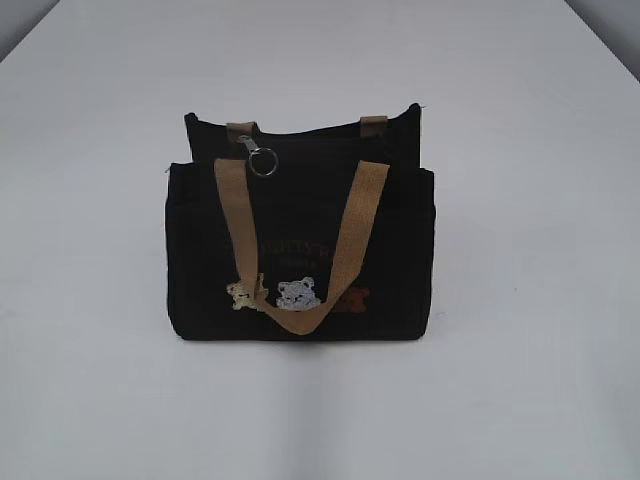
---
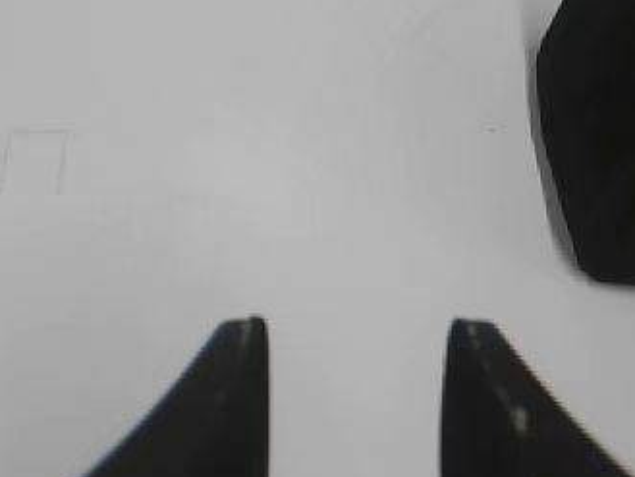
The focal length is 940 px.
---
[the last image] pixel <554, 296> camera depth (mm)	430
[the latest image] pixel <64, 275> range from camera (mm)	421
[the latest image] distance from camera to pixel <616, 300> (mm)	431
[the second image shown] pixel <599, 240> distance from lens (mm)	425
